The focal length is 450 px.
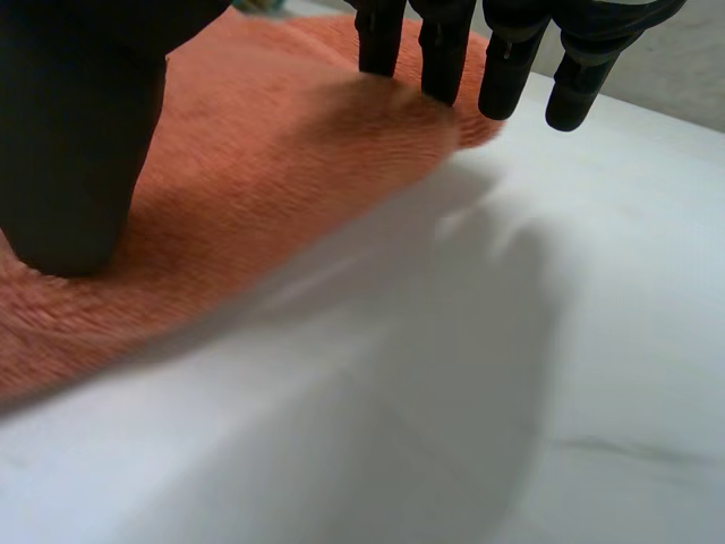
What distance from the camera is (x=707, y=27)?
0.446 meters

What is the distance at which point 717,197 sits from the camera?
27.7cm

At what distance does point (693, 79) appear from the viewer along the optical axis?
0.467m

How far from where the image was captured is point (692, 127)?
1.510 ft

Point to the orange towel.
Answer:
(225, 183)

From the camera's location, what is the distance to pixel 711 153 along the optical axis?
383mm

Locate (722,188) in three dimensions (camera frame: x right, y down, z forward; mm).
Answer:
(238, -52, 290)

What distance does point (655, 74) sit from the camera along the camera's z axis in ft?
1.593

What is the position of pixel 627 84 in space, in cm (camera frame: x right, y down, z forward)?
(30.7, -21.0, 50.6)

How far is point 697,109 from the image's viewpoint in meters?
0.473

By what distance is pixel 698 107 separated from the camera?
0.472 meters
